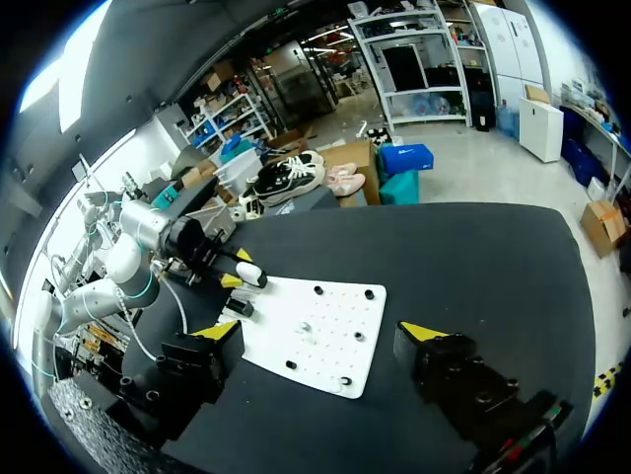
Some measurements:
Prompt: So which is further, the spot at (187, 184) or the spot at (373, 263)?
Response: The spot at (187, 184).

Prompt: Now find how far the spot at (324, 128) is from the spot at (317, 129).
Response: Approximately 0.7 feet.

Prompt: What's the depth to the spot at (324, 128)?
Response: Approximately 11.5 feet.

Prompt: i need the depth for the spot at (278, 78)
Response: Approximately 9.5 feet.

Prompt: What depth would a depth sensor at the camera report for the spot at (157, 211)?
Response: Approximately 1.1 feet.

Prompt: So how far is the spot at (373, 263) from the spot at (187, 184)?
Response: Approximately 8.3 feet.

